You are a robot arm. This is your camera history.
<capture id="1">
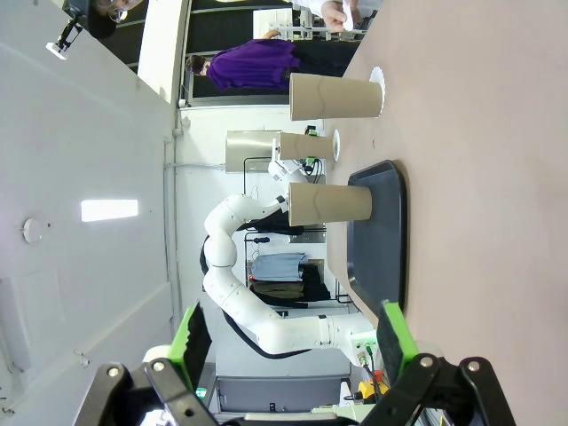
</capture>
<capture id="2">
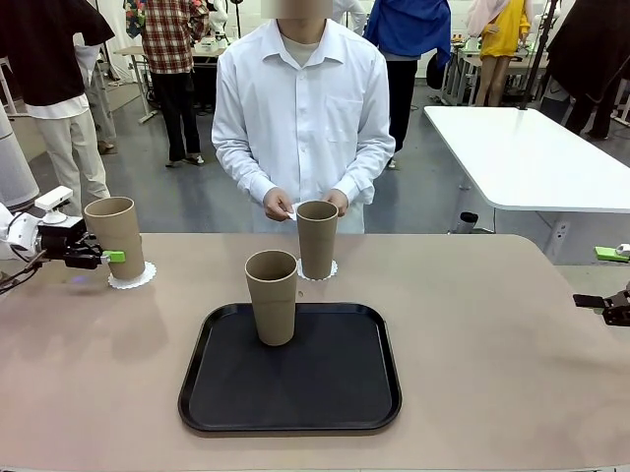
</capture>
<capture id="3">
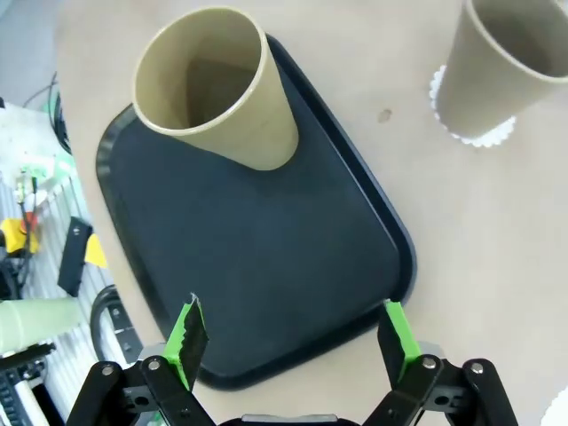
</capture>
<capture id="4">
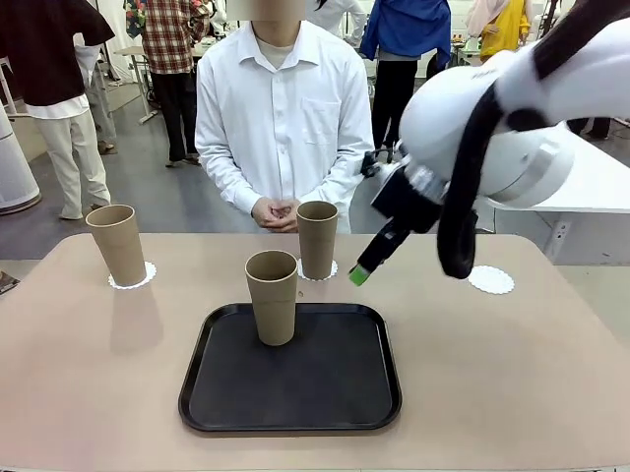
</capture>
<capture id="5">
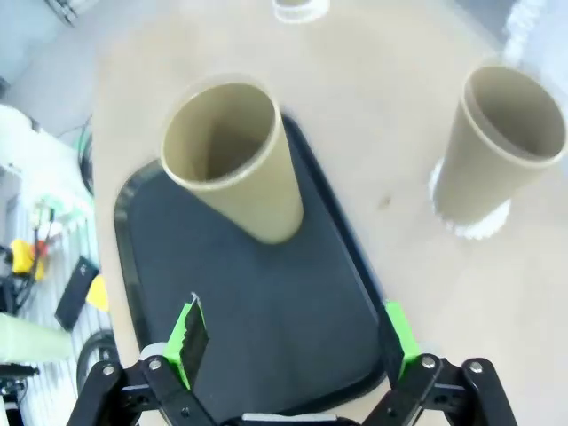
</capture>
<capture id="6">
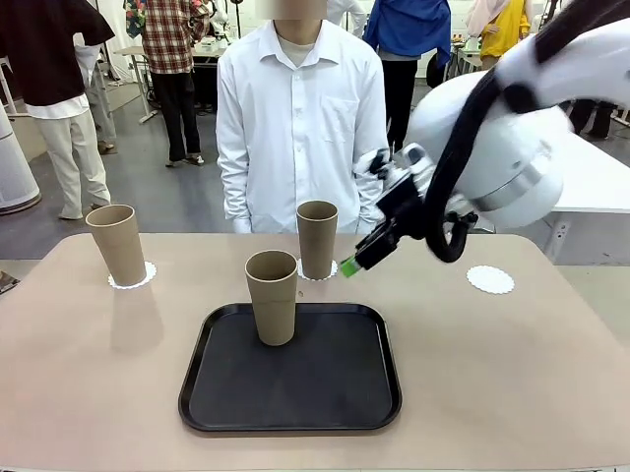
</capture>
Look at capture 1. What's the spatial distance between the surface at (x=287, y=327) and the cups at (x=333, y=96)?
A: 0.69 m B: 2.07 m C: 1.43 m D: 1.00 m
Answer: A: 0.69 m
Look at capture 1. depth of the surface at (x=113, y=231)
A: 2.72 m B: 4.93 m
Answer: A: 2.72 m
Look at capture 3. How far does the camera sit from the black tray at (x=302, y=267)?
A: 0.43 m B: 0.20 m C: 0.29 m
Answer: C: 0.29 m
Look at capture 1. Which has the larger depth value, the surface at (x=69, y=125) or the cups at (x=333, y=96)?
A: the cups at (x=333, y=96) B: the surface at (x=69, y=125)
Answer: B: the surface at (x=69, y=125)
